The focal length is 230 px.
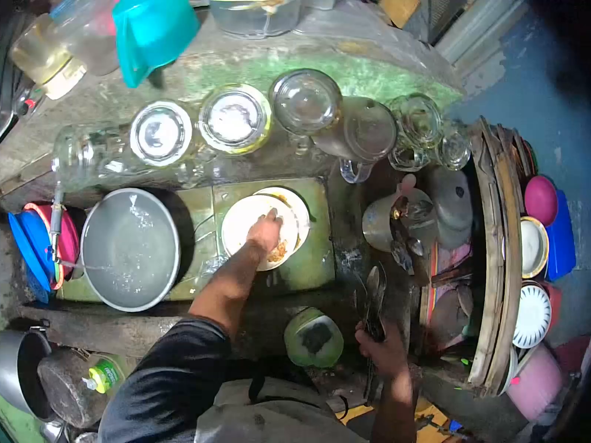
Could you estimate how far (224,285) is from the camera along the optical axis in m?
0.350

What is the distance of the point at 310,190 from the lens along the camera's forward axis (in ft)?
2.707

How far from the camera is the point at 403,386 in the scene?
0.967 feet

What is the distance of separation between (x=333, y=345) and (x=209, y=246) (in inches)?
20.08

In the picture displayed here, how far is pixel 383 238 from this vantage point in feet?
1.506

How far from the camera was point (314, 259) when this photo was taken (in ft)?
2.622

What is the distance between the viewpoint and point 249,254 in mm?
499

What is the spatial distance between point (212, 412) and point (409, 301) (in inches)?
23.76

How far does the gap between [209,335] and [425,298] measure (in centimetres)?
105.0

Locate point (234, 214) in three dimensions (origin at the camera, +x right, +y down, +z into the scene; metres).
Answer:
(-0.178, -0.021, 0.648)

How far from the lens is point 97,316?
0.457 m

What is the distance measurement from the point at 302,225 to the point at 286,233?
2.51 inches

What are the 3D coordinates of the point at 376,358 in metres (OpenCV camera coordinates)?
(0.150, 0.236, 0.327)

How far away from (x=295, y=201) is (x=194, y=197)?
352 millimetres

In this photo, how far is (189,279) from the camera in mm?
701

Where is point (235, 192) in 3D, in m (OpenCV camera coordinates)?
(-0.210, -0.105, 0.781)

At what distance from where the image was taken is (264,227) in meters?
0.605
